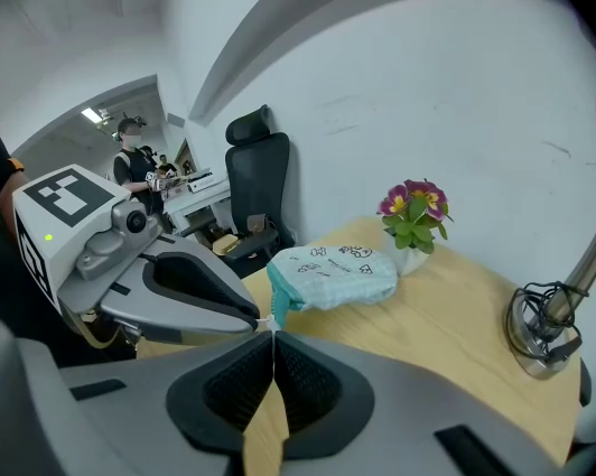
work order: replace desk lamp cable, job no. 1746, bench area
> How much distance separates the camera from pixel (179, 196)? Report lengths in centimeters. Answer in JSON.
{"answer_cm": 117.5}
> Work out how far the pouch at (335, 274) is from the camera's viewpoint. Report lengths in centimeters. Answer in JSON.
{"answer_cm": 19.5}
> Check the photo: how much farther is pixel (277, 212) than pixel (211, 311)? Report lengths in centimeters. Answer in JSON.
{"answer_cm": 76.7}
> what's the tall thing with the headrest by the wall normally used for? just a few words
sitting on at a desk
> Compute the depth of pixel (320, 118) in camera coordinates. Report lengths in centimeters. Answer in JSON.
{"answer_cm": 59.5}
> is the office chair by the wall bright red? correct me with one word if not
black
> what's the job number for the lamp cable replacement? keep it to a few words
job no. 1746
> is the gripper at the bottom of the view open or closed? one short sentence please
the gripper is closed.
